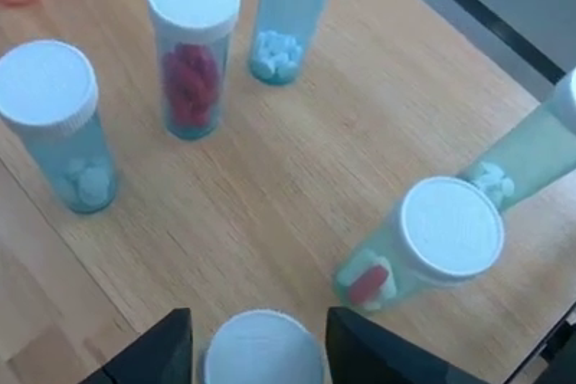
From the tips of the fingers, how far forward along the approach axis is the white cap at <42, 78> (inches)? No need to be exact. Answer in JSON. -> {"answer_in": 1}
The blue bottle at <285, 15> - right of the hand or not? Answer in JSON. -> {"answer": true}
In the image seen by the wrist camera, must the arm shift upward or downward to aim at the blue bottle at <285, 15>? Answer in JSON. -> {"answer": "up"}
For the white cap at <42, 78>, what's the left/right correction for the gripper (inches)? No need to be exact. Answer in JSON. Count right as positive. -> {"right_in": -2}
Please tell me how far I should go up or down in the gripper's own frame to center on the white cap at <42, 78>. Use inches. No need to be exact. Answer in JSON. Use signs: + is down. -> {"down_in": -2}
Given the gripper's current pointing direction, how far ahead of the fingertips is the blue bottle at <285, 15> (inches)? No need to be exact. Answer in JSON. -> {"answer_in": 4}
